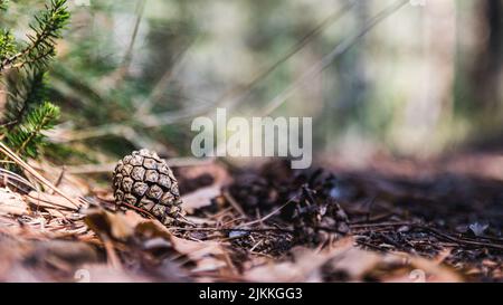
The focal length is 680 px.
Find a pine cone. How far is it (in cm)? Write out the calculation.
Position in the image: (148, 186)
Endpoints: (121, 160), (179, 215)
Span in the image = √((179 - 121)² + (215 - 160)²) = 80 px
Actual span ≈ 4.2 cm
Depth = focal length × actual span / span in the image = 680 × 4.2 / 80 = 35.7 cm
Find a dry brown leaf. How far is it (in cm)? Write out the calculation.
Position in the image: (200, 198)
Endpoints: (183, 207), (219, 188)
Span in the image = √((219 - 183)² + (207 - 188)²) = 41 px
Actual span ≈ 2.7 cm
Depth = focal length × actual span / span in the image = 680 × 2.7 / 41 = 44.8 cm
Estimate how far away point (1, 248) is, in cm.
28.1
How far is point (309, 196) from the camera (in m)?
0.352
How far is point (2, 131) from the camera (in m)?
0.376
